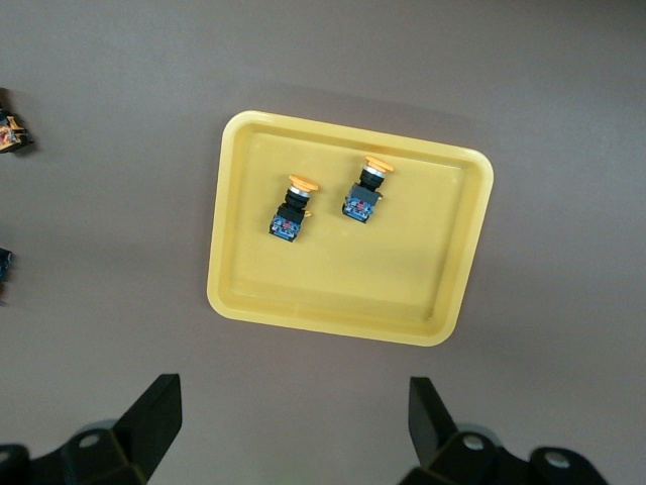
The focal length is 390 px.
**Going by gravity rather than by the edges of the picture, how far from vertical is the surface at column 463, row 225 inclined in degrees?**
23

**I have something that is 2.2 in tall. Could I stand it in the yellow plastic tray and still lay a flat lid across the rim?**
no

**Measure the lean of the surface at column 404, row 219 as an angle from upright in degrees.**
89

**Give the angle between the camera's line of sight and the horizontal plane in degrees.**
77

